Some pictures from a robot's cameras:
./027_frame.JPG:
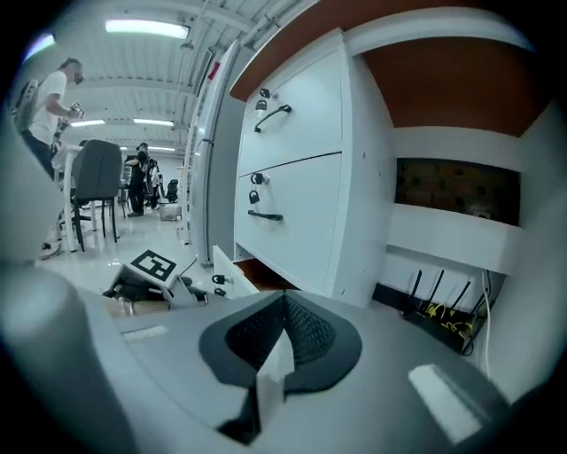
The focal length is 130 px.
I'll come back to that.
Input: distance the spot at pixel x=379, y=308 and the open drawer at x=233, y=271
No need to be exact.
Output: around 60 centimetres
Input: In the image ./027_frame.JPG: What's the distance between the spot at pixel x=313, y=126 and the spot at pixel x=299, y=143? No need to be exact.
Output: around 3 centimetres
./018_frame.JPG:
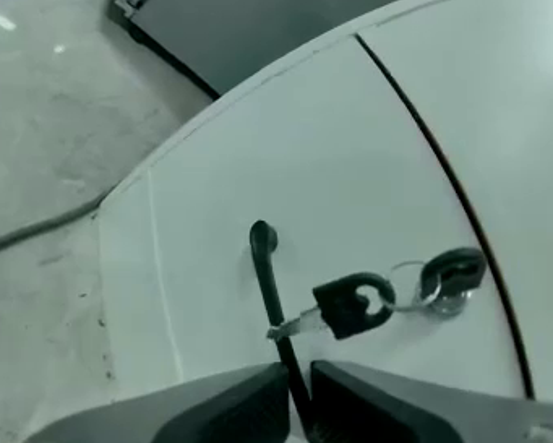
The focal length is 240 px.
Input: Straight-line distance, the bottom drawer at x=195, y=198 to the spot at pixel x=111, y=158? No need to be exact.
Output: around 18 centimetres
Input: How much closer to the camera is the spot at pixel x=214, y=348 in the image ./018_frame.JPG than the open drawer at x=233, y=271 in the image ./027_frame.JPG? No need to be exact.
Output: 10 centimetres
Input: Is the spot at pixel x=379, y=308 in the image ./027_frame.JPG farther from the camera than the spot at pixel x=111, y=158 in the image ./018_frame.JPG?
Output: yes
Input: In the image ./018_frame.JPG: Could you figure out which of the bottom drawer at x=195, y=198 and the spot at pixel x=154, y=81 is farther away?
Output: the spot at pixel x=154, y=81
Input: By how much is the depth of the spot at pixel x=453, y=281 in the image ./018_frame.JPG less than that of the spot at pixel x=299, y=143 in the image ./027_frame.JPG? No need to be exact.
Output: 10 centimetres
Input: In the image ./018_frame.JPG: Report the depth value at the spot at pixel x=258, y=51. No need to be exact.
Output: around 45 centimetres
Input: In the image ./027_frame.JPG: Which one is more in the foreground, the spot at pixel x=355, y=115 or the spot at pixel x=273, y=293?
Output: the spot at pixel x=273, y=293
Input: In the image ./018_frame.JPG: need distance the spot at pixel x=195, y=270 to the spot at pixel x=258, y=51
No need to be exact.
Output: around 49 centimetres
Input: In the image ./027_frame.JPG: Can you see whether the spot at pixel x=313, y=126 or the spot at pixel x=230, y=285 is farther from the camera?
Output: the spot at pixel x=230, y=285
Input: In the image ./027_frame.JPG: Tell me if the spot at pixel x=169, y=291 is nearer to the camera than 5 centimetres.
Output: no
